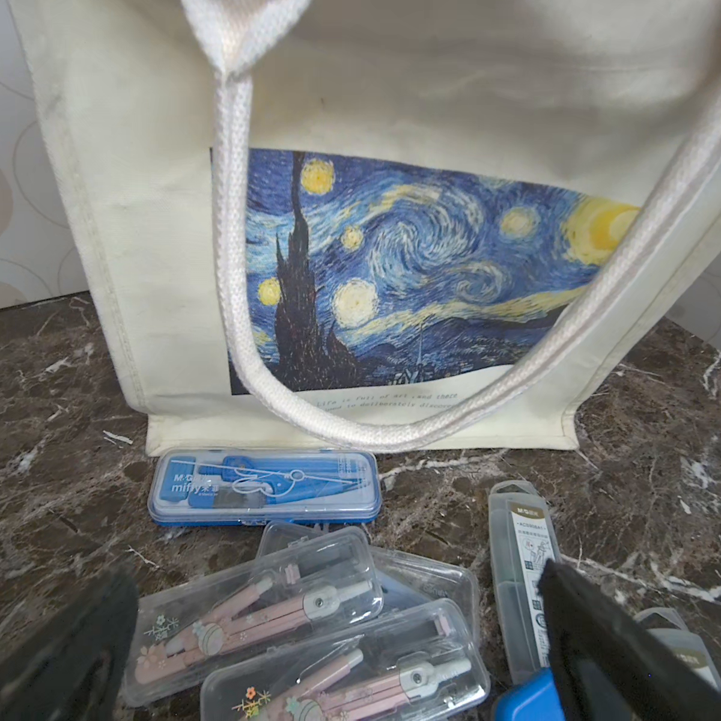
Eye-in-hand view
How far is it from the fingertips to the labelled case at <416, 579>? Roughly is fine.

18 cm

teleop check: sideways distance from claw to the blue case at <215, 486>? Roughly is fine.

left by 8 cm

Which way is the canvas bag at <660, 106> from the hand, and how far along each of the hand's axes? Roughly is fine.

right by 12 cm, up by 10 cm, forward by 12 cm

Measured only along the gripper's pointing direction, how far away from the fingertips is the blue case at <215, 486>? Roughly is fine.

15 cm

